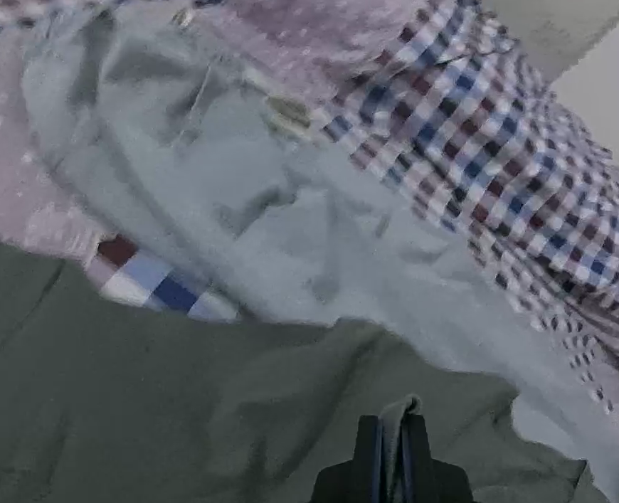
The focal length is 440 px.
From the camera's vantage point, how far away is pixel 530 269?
69.5 cm

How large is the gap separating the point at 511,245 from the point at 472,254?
0.617 ft

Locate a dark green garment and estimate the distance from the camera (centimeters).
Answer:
(40,393), 16.2 centimeters

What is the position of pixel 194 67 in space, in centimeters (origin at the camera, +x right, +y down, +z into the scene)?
(-9.5, -14.7, 32.2)

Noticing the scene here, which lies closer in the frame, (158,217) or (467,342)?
(158,217)

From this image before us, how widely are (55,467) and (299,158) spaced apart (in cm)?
31.0

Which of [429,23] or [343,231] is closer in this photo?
[343,231]

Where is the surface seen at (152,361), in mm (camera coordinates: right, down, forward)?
(-83, 53, 212)

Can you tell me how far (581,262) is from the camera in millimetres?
663

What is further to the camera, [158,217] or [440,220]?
[440,220]

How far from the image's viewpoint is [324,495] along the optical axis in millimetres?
82

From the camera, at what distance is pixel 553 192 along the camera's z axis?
63.9 cm

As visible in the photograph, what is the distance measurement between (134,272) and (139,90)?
139 millimetres

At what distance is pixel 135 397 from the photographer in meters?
0.191

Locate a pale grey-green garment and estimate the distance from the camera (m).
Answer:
(225,193), 0.299 m

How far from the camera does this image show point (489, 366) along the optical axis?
1.286 ft

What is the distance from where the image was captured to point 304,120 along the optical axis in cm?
43.1

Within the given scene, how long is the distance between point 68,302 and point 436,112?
0.560 m

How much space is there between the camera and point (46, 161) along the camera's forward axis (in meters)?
0.254
